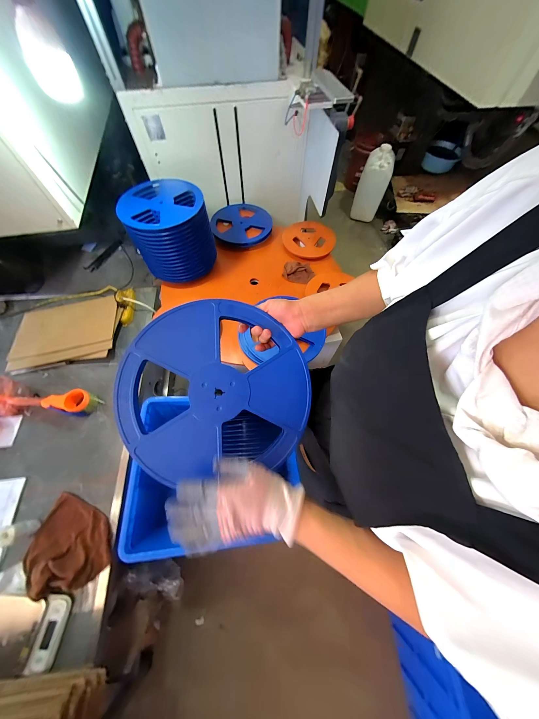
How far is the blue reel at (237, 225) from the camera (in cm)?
121.0
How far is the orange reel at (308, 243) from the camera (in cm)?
117.9
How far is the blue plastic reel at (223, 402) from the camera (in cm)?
39.4
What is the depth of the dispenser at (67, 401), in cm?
85.0
